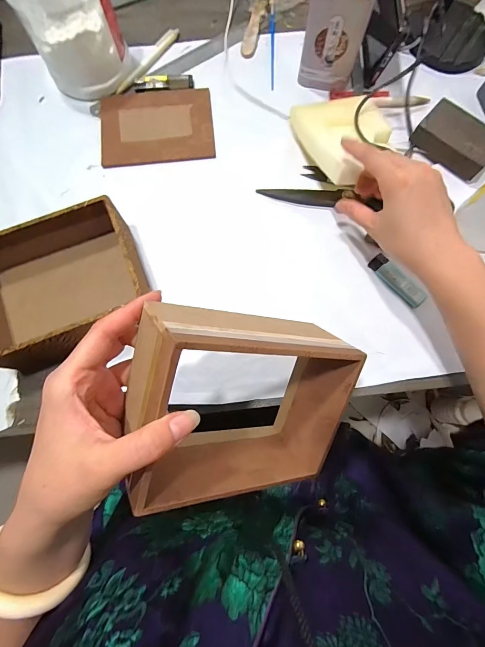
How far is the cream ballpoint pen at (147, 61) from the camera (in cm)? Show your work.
Edge pixels: (177, 28), (117, 94)
Physical size parallel to the image plane ≈ 13.3 cm
Apparent size = √((177 − 117)² + (94 − 28)²) = 89 px
Focal length ≈ 320 px
Depth = focal length × physical size ÷ apparent size = 320 × 13.3 ÷ 89 = 47.8 cm
